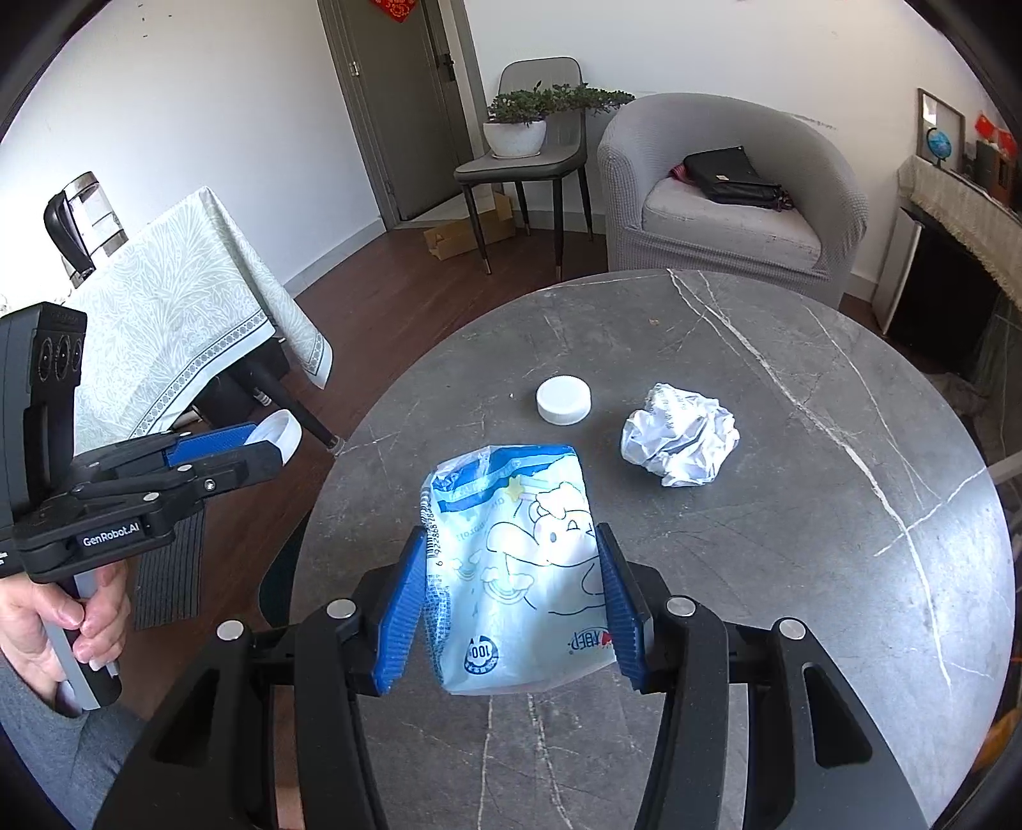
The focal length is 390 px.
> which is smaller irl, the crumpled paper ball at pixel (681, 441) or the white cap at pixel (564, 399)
The white cap
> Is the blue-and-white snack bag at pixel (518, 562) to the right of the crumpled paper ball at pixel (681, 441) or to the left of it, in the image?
Left
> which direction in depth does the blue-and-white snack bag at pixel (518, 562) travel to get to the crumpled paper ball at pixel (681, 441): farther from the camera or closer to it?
Farther
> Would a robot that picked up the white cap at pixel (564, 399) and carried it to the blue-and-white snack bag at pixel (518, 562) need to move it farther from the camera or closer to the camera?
Closer
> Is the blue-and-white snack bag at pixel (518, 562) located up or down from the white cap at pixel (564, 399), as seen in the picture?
Down
